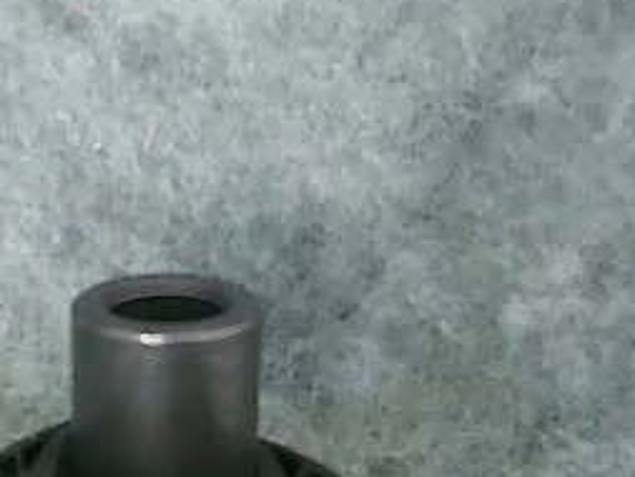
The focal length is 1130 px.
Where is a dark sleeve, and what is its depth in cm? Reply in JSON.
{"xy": [164, 410], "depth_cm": 10.9}
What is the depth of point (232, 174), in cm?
14.0
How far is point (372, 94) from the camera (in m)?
0.14
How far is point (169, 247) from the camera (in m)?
0.14
